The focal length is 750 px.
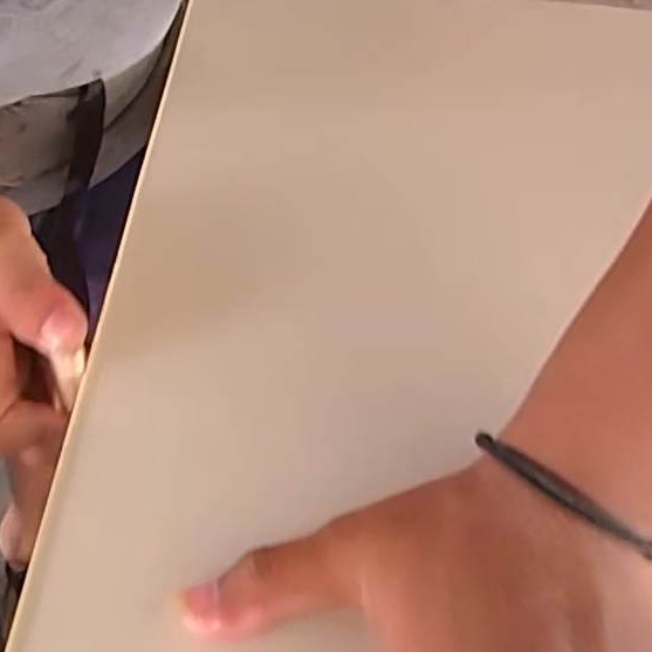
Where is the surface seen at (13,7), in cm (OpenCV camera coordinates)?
(-12.1, -12.4, 26.5)

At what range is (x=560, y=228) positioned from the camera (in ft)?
1.461

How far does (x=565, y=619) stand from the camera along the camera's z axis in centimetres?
22.9

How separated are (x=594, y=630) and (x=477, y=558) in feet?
0.109

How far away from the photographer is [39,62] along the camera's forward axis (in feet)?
1.026

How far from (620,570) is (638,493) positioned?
0.022 metres

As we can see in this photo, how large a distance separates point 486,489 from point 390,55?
1.304 ft

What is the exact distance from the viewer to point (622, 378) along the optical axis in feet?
0.785

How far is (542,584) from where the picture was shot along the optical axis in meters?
0.232

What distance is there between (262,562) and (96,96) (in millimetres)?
293

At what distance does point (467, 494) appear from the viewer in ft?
0.816

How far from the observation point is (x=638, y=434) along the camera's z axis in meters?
0.238

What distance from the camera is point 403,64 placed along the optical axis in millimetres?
549

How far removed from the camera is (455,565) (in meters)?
0.236

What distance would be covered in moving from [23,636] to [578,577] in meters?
0.161

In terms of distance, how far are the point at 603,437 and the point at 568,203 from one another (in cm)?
24.9

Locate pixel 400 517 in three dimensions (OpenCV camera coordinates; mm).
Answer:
(22, 58, 249)

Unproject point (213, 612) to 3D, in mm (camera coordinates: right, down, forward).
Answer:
(-34, 82, 232)
